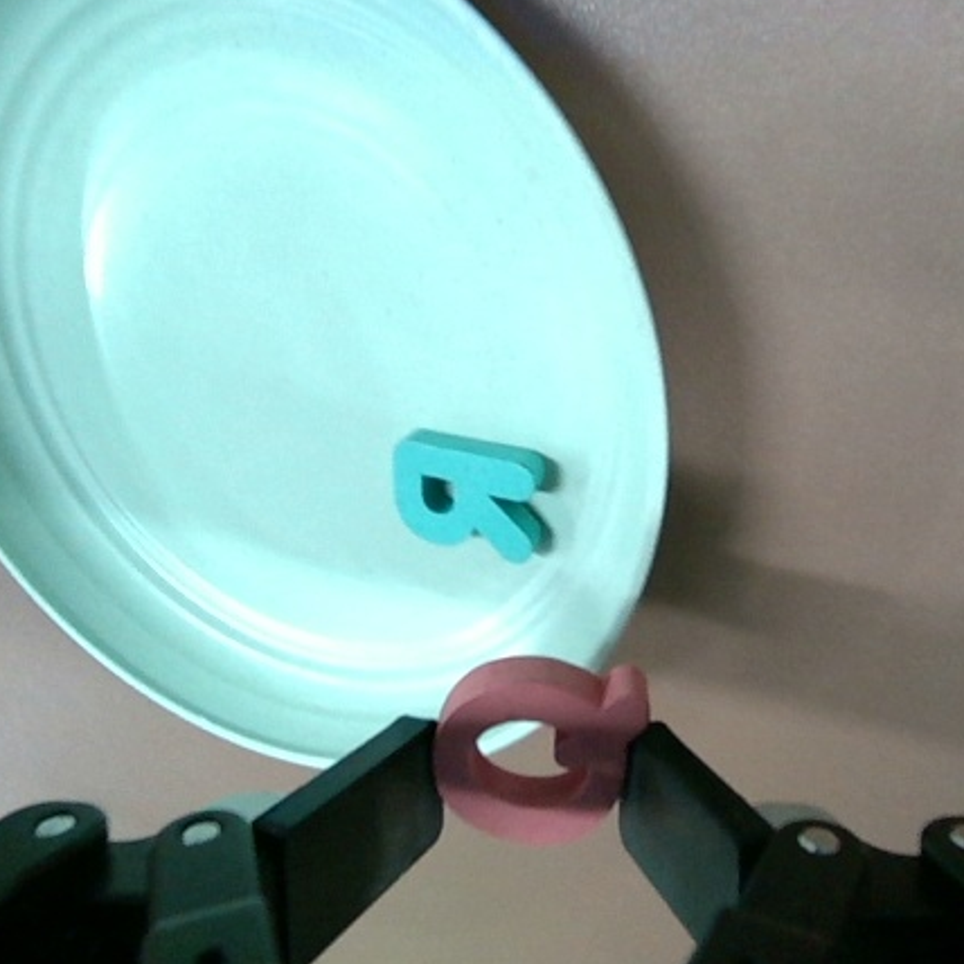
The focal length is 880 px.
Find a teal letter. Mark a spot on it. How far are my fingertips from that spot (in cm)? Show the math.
Where the fingertips would meet: at (533, 772), depth ≈ 16.4 cm
Teal letter: at (462, 487), depth ≈ 19.3 cm
Forward = object depth − fingertip depth = 19.3 − 16.4 = 2.9 cm
Right of the fingertips ≈ -1.7 cm
Down from the fingertips ≈ -5.2 cm
Distance = √(forward² + right² + down²) = √(2.9² + (-1.7)² + (-5.2)²) = 6.2 cm
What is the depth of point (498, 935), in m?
0.27
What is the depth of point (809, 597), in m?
0.19
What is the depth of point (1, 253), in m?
0.22
